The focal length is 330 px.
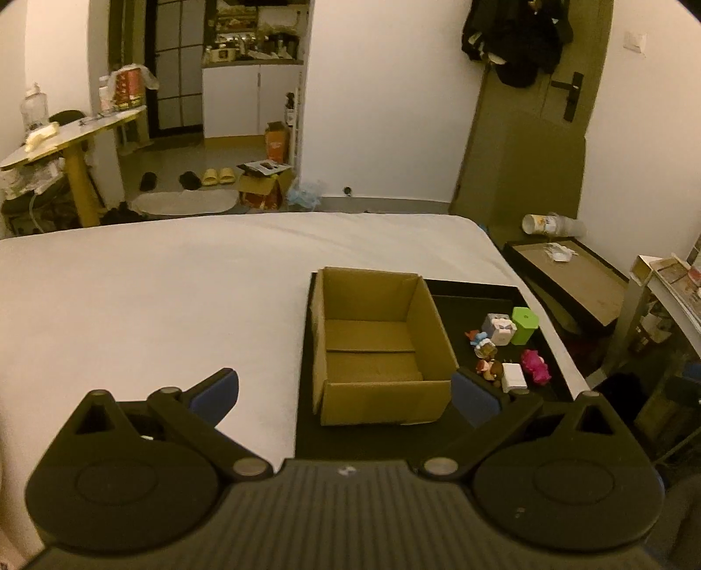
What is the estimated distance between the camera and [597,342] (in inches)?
28.76

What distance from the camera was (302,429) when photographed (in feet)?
1.226

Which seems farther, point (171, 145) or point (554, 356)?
point (171, 145)

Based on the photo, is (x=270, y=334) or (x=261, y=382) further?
(x=270, y=334)

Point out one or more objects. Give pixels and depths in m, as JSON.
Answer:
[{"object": "white bed", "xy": [154, 298], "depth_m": 0.529}, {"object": "open cardboard box", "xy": [377, 347], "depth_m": 0.485}, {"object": "black tray", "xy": [478, 294], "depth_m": 0.612}]

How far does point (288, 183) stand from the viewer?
168.1cm

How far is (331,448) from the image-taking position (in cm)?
36.2

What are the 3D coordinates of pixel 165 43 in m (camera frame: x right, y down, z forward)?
(-1.669, -2.330, 2.017)

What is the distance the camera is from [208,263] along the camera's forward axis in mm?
618

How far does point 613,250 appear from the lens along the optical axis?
0.805m

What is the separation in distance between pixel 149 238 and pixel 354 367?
565 mm

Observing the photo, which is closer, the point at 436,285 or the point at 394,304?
the point at 394,304

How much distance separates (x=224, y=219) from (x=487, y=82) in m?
1.528

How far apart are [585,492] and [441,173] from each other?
1.945m

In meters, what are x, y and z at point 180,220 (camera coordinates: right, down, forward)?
(-0.405, -0.180, 0.724)

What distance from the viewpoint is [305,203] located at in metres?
1.584

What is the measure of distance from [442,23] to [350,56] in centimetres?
50.9

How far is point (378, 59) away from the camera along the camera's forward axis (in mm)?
1272
